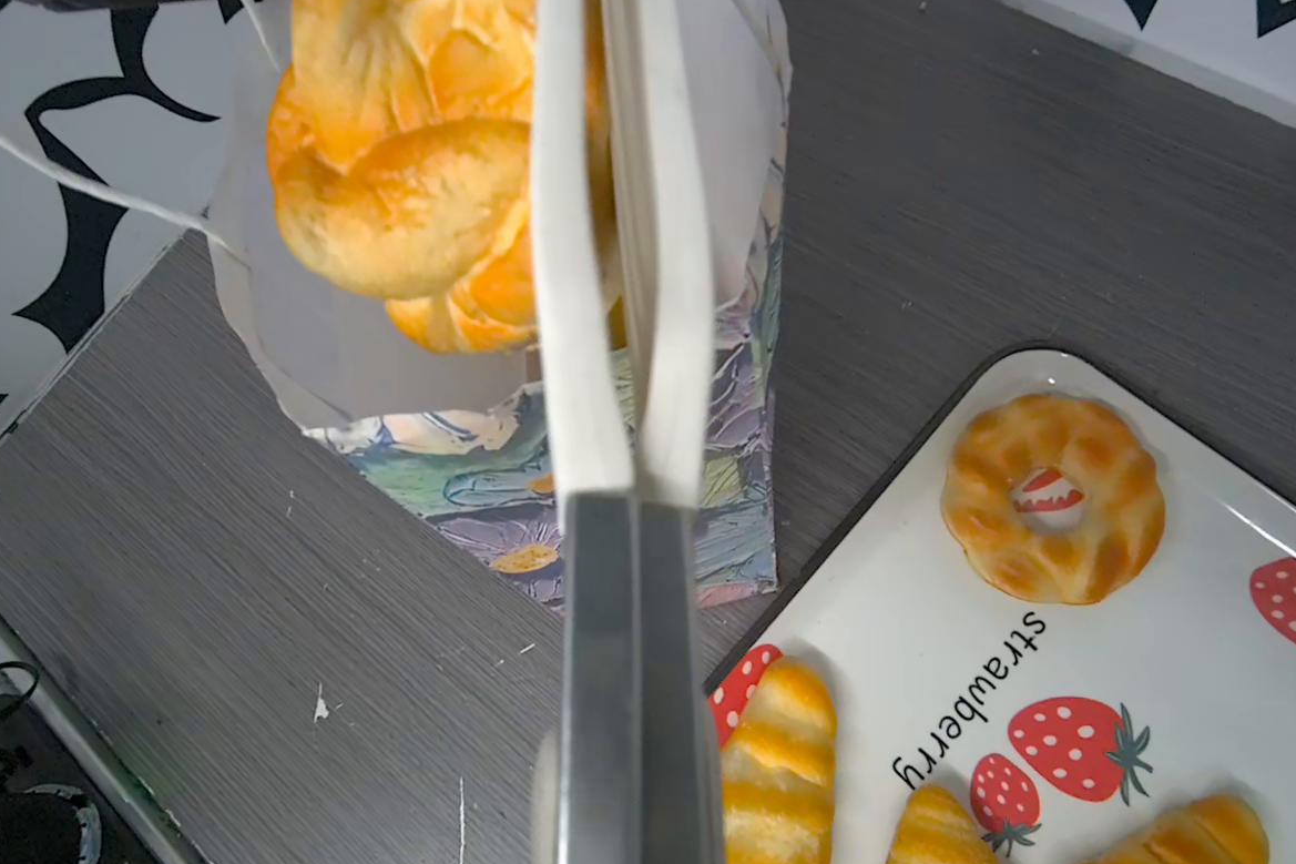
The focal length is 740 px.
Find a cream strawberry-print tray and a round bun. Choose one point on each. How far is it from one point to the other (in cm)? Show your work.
Cream strawberry-print tray: pixel (1272, 671), depth ≈ 36.4 cm
Round bun: pixel (1042, 436), depth ≈ 38.9 cm
Offset in the image plane ≈ 14.8 cm
Depth offset = 38.9 - 36.4 = 2.5 cm
Total distance = sqrt(offset in the image plane^2 + depth offset^2) = sqrt(14.8^2 + 2.5^2) = 15.0 cm
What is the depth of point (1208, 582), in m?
0.379
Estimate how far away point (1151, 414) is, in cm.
40.2
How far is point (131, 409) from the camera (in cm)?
51.9
